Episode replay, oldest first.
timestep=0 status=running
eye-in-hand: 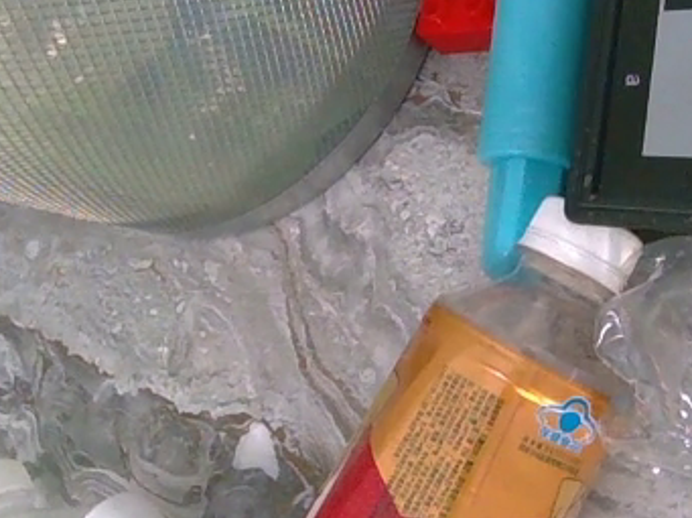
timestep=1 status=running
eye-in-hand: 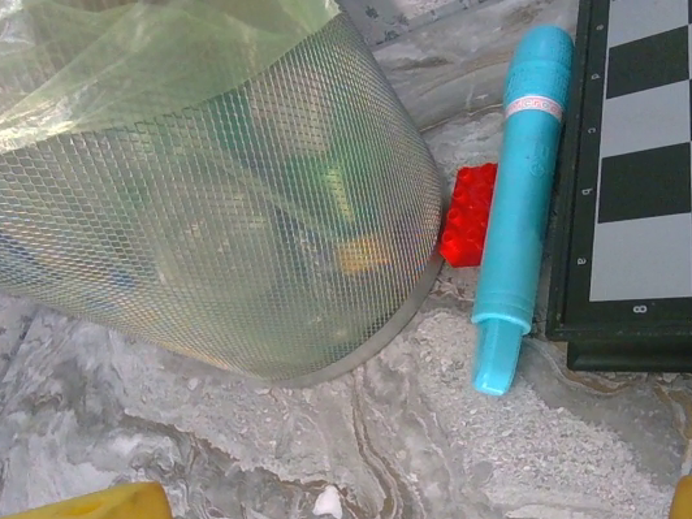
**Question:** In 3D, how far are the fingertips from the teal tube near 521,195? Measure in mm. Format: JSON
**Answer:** {"result_mm": 219}

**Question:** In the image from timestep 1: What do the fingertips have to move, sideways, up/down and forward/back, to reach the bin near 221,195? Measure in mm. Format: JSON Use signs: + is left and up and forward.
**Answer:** {"left_mm": 80, "up_mm": 27, "forward_mm": 138}

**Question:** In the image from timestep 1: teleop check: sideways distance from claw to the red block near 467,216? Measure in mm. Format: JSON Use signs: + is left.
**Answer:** {"left_mm": -31}

